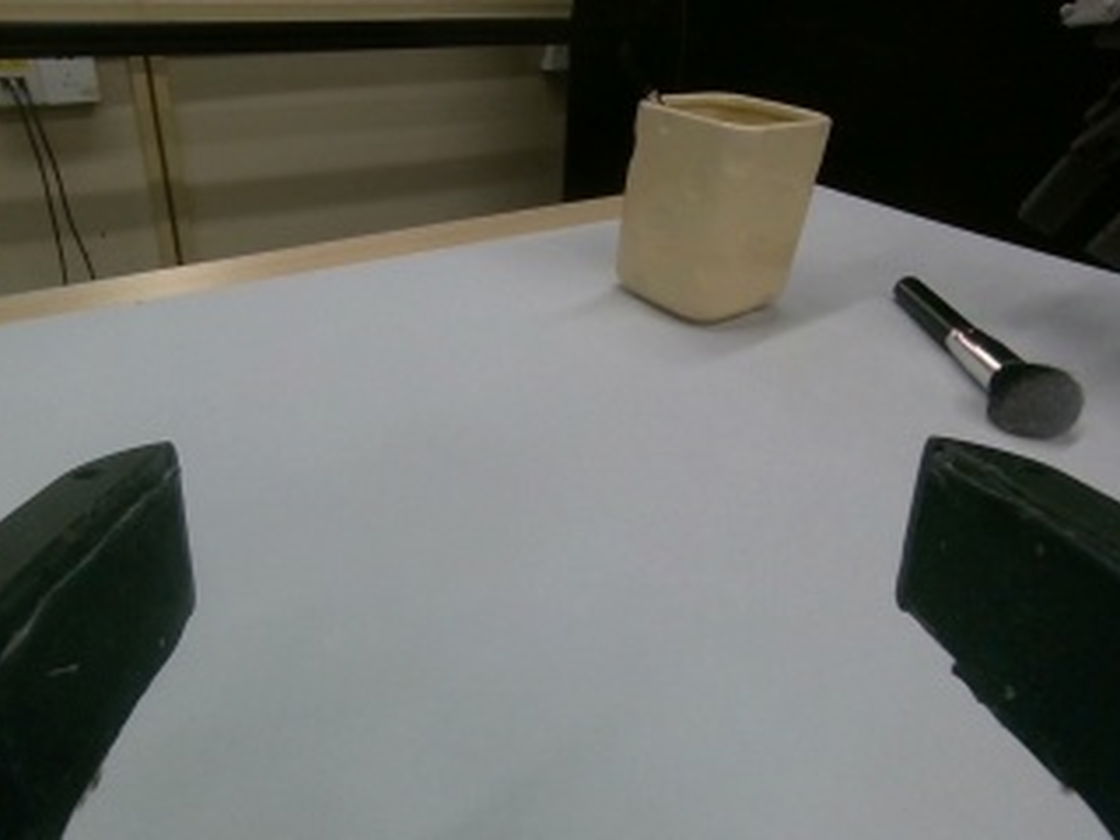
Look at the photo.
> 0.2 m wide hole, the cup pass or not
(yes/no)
Yes.
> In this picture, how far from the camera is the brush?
About 0.375 m.
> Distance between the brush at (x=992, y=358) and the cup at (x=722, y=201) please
About 0.154 m.
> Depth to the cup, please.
About 0.386 m.
